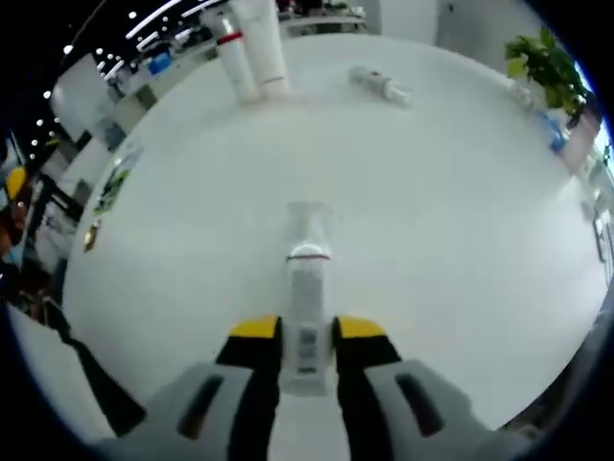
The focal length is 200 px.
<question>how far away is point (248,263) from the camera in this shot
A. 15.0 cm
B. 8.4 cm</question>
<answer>A</answer>
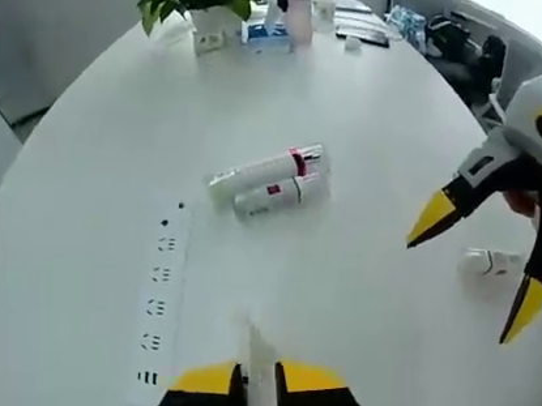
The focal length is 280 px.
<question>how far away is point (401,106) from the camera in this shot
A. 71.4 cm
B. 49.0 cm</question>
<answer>B</answer>
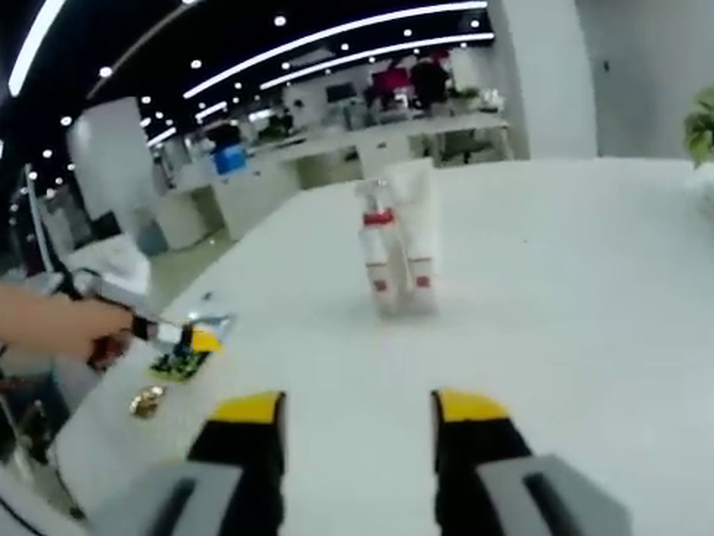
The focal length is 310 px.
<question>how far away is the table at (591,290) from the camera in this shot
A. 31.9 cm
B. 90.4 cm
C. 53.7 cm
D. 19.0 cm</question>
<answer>A</answer>
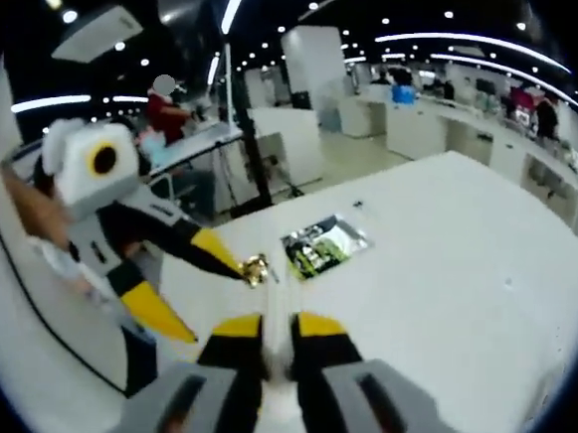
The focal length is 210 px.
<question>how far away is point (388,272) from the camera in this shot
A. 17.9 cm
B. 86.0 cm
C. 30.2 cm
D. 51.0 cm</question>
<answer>C</answer>
